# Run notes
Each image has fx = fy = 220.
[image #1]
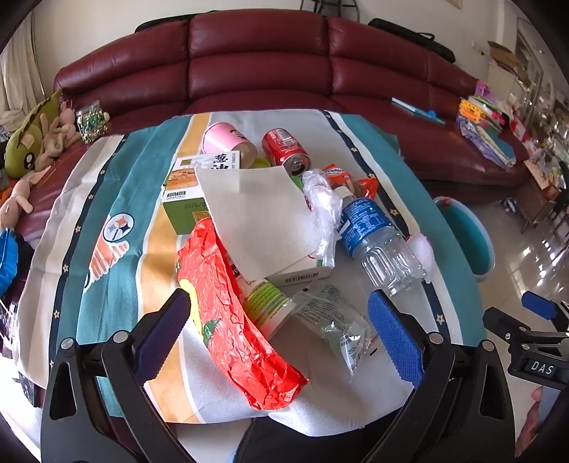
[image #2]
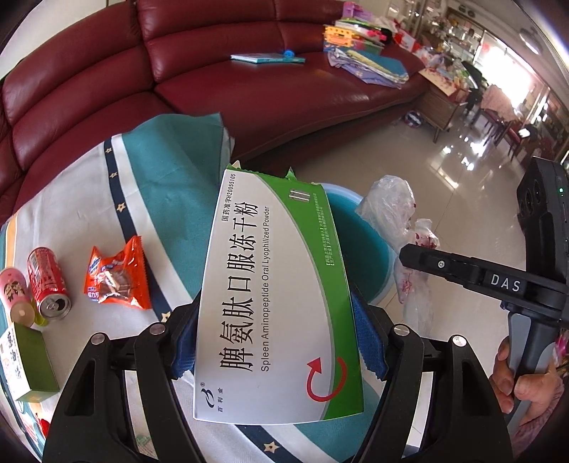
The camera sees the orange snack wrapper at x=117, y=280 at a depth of eighteen centimetres.
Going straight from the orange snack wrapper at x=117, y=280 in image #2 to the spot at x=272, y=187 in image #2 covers nineteen centimetres.
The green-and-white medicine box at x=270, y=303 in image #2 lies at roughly nine centimetres from the camera.
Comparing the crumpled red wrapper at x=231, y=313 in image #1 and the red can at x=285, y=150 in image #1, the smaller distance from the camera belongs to the crumpled red wrapper.
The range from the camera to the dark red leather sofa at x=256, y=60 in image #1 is eighty-one centimetres.
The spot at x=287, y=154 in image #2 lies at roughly seventy-one centimetres from the camera.
